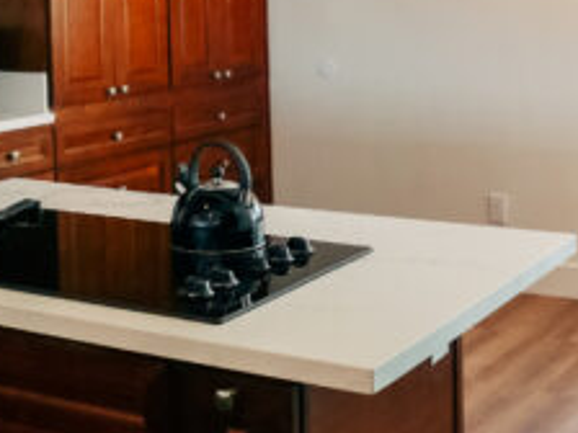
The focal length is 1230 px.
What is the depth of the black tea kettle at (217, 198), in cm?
225.8
